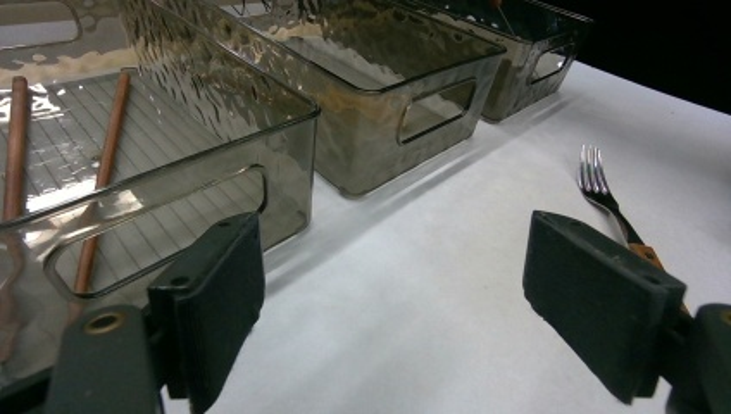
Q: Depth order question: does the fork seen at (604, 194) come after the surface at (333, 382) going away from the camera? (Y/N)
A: Y
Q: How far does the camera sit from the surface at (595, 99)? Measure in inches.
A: 17.1 in
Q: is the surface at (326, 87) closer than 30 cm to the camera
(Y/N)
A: Y
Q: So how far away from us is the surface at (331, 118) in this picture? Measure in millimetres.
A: 220 mm
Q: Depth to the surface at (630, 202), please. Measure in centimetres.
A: 28.7 cm
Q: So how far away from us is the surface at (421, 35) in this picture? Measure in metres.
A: 0.329 m
